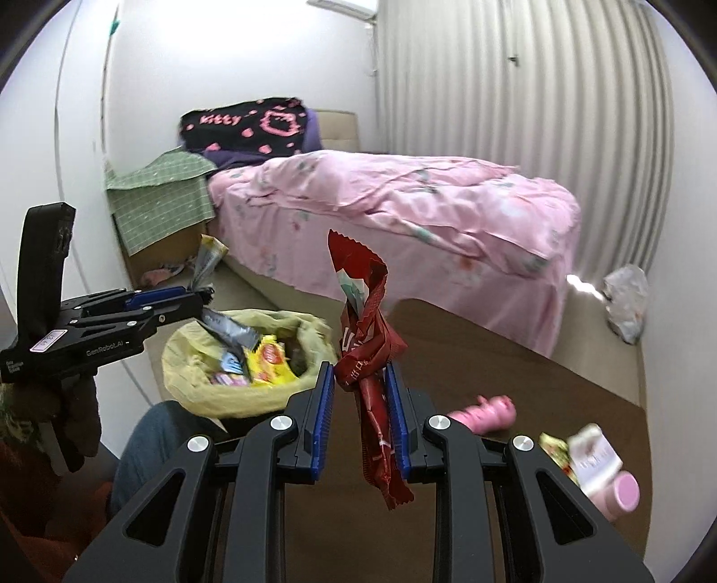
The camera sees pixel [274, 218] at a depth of one hundred centimetres.
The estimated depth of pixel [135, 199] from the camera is one hundred eight centimetres.
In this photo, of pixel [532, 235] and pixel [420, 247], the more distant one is pixel [420, 247].
